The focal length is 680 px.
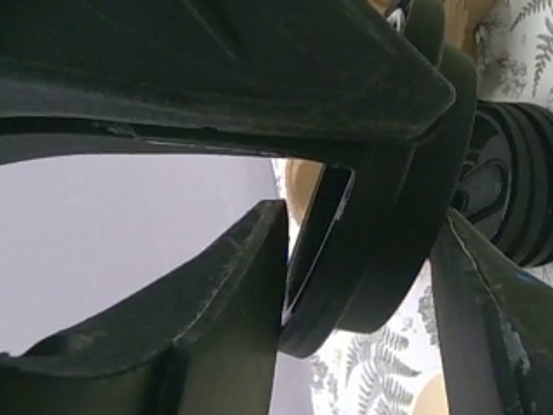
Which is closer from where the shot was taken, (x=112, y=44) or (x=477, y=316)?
(x=477, y=316)

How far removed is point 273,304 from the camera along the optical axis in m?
0.13

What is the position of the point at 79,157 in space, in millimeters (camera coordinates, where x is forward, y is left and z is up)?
(620, 170, 45)

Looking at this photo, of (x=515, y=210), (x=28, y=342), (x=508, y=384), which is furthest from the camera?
(x=28, y=342)

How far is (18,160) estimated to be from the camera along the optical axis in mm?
140

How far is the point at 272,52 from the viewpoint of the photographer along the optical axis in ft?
0.37

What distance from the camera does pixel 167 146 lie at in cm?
12.8

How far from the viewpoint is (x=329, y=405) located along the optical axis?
23.32 inches

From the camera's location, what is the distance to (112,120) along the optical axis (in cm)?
12.5

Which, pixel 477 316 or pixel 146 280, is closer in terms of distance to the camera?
pixel 477 316

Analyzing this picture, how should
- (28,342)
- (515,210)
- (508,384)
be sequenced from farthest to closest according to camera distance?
(28,342) > (515,210) > (508,384)

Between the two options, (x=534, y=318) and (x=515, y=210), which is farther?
(x=515, y=210)

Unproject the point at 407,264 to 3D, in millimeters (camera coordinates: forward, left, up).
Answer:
(126, -24, -11)

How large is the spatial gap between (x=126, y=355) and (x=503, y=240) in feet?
0.88

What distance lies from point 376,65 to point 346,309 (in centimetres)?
4.8

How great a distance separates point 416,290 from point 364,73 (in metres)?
0.38

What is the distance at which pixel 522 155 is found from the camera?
1.008 ft

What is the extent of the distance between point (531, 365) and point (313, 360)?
1.839ft

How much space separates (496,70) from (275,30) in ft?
1.03

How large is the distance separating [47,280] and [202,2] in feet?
1.67

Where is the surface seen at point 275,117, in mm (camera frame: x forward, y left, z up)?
(113, 0, 15)

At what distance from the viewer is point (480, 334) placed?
83mm

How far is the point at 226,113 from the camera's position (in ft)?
0.37
